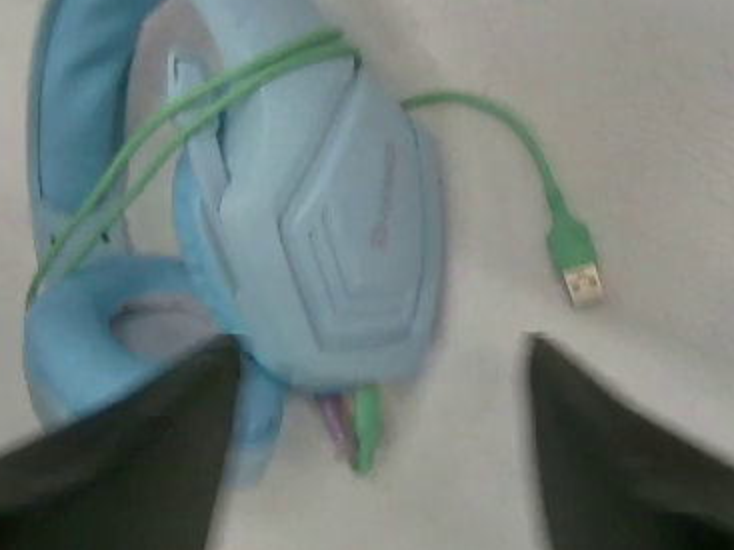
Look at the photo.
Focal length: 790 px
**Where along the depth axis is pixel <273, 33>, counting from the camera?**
0.249 m

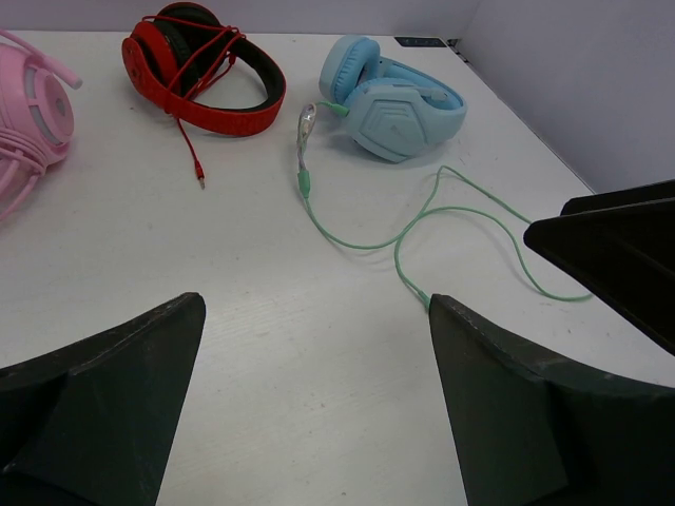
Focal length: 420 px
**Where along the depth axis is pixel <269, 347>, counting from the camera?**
0.356 m

